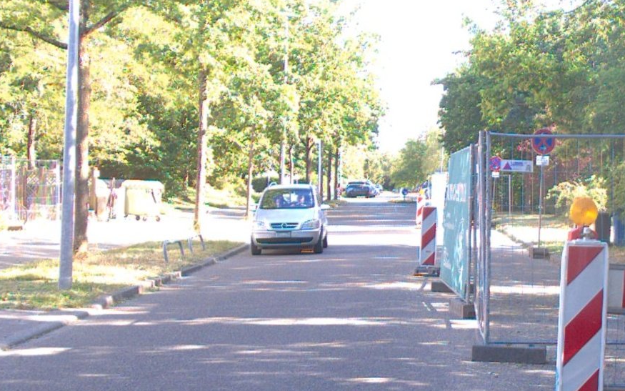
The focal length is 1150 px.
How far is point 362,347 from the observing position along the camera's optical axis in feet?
36.3

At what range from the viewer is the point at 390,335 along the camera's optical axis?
469 inches

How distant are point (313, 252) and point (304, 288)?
9.69 meters

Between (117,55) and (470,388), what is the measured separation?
129 feet

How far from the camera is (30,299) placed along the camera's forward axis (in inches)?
599

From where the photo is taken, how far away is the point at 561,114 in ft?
86.2

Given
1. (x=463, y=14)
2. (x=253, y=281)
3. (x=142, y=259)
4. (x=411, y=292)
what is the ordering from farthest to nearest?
(x=463, y=14) → (x=142, y=259) → (x=253, y=281) → (x=411, y=292)

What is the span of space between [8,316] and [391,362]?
18.5 feet

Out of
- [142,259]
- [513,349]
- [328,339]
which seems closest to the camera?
[513,349]

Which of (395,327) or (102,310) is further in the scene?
(102,310)

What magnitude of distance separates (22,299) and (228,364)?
232 inches

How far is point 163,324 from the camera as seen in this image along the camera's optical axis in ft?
43.9

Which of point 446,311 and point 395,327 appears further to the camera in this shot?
point 446,311

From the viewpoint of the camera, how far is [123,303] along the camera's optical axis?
16096mm

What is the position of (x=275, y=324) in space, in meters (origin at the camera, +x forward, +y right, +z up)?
(13.00, -0.41, -1.37)

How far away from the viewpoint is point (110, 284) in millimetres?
17644

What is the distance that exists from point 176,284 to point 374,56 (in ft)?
198

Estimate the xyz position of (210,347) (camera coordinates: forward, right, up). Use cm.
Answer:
(1136, -98, -139)

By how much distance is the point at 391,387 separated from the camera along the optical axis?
8.91 meters

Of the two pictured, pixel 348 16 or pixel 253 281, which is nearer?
pixel 253 281

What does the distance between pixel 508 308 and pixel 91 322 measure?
5212 millimetres

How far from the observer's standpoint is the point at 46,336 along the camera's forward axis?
1267 cm

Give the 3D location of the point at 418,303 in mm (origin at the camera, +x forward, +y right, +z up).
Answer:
(15393, 1421, -1379)
